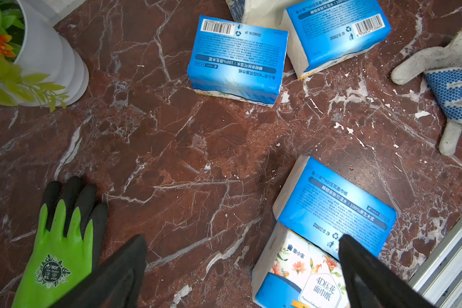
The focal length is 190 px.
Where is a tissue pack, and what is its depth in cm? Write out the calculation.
Pixel: (235, 68)
Edges: (192, 52), (283, 70)
Size in the image = √((283 − 192)² + (70 − 52)²) = 93 px
Actual size ≈ 12.7 cm
Depth = focal length × actual size ÷ size in the image = 190 × 12.7 ÷ 93 = 25.9 cm
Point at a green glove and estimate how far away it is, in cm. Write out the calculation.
Pixel: (64, 259)
Edges: (35, 239), (98, 257)
Size in the image = √((98 − 35)² + (257 − 239)²) = 66 px
Actual size ≈ 9.3 cm
Depth = focal length × actual size ÷ size in the image = 190 × 9.3 ÷ 66 = 26.8 cm
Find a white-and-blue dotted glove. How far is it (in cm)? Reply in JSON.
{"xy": [455, 83], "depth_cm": 31.7}
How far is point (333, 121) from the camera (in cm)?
33.0
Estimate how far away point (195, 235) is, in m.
0.301
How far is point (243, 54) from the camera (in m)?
0.262
